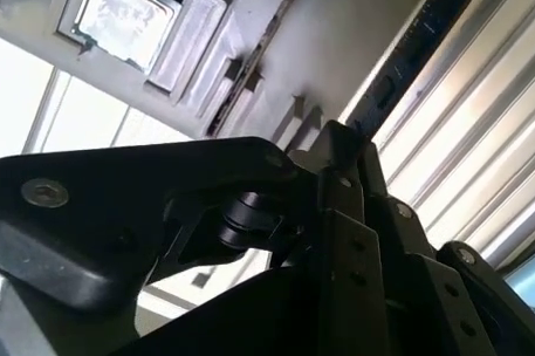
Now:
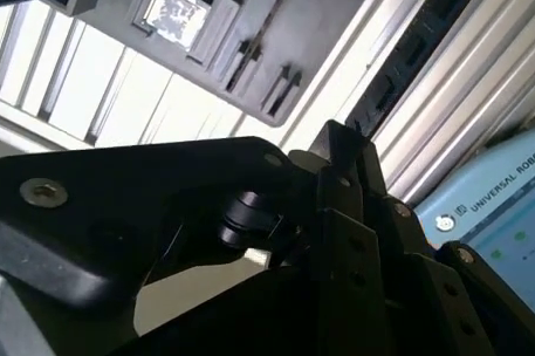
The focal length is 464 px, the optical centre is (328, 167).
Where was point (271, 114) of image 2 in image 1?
hidden
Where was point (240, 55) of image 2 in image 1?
[229, 81]
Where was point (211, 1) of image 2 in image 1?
out of view
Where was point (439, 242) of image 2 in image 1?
hidden
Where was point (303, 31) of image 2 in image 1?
[327, 42]
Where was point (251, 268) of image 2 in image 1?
out of view
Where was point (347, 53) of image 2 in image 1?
hidden
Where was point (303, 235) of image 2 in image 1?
on the gripper
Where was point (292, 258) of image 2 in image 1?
on the gripper
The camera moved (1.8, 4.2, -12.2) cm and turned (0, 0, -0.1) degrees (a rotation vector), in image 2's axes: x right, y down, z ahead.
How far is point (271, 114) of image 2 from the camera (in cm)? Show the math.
Match in image 1: hidden, so can't triangulate
Estimated depth: about 35.4 cm
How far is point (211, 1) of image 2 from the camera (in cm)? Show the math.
Match in image 1: out of view, so can't triangulate
Estimated depth: about 32.9 cm
